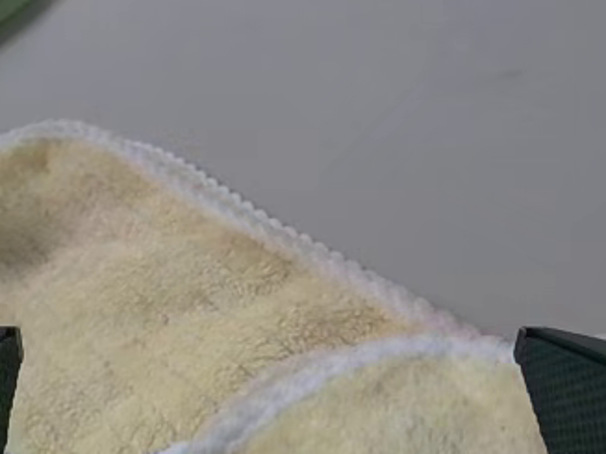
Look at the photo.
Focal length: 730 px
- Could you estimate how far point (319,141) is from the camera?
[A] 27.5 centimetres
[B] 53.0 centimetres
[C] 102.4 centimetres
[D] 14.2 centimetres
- A
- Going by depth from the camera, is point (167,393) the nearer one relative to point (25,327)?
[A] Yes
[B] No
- A
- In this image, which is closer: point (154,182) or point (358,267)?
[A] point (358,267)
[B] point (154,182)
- A
